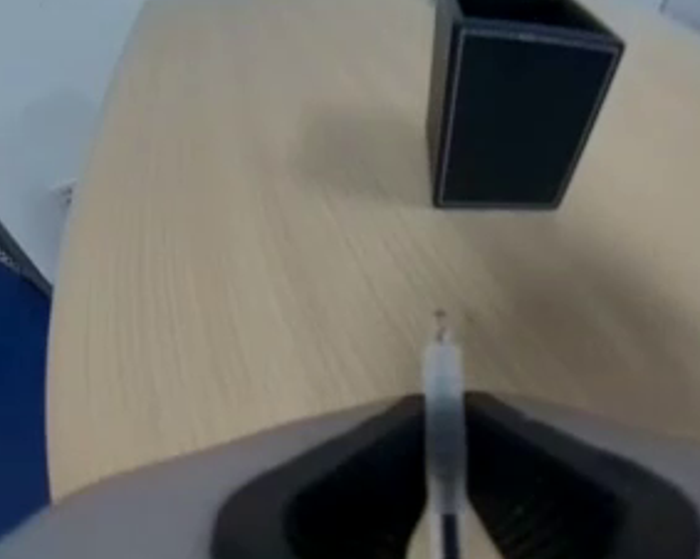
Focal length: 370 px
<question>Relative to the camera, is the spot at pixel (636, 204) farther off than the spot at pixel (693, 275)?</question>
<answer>yep</answer>
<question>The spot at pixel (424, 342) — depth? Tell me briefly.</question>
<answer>19.4 centimeters or so.</answer>
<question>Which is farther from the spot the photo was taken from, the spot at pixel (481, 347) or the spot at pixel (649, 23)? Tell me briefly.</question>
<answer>I think the spot at pixel (649, 23).</answer>
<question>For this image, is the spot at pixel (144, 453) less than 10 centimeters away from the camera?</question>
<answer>nope</answer>
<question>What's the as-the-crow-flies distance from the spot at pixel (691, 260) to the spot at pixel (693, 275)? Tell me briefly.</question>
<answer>The distance is about 1.3 centimeters.</answer>
